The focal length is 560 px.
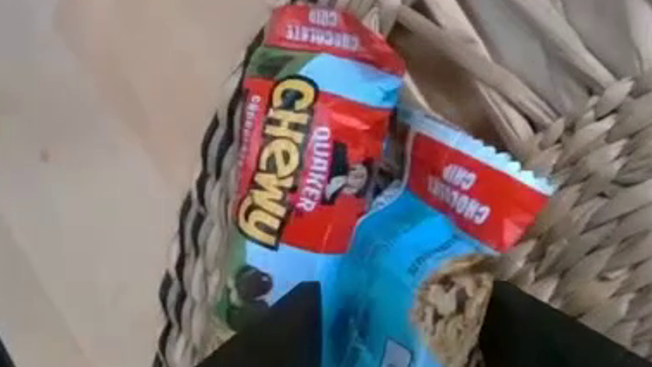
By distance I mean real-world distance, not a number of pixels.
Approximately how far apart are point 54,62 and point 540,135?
178 millimetres

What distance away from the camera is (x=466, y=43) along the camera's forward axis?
107mm

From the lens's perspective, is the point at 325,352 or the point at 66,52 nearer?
the point at 325,352

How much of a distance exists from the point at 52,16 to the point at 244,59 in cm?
10.1

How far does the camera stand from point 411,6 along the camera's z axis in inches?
4.49

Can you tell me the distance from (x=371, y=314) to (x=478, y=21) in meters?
0.059

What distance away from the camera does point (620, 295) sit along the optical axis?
94 millimetres

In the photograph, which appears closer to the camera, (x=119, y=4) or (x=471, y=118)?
(x=471, y=118)

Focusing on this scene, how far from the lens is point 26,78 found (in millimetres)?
222

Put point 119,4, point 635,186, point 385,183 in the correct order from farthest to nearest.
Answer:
point 119,4 > point 385,183 > point 635,186

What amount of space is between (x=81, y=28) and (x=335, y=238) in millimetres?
135

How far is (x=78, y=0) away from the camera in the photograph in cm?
19.4

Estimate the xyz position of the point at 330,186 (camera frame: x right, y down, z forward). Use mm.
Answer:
(1, 1, 111)

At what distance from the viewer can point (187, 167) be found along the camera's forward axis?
164 mm

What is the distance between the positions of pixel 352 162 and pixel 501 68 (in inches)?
1.31

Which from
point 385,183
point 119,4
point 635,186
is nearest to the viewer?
point 635,186

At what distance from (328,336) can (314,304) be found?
0.060 ft

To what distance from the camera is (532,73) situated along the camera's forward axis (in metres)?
0.100

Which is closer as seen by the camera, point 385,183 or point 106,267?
point 385,183

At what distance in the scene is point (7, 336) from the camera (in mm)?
258

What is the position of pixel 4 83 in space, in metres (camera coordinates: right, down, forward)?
(-0.130, -0.040, 0.234)

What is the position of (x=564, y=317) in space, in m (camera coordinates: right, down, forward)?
(0.037, 0.021, 0.083)

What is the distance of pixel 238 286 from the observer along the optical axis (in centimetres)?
12.2
